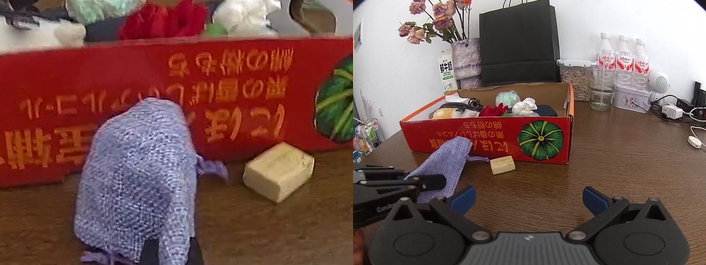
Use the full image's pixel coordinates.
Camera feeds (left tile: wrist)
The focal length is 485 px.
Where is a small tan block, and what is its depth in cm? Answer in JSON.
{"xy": [279, 172], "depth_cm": 22.6}
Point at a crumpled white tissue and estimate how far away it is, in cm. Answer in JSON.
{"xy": [249, 7], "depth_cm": 27.3}
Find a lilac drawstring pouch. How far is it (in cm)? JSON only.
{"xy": [139, 190], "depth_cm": 15.6}
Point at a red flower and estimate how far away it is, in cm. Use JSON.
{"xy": [165, 17], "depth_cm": 25.2}
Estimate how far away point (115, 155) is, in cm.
16.5
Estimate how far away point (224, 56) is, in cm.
20.7
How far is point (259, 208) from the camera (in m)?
0.219
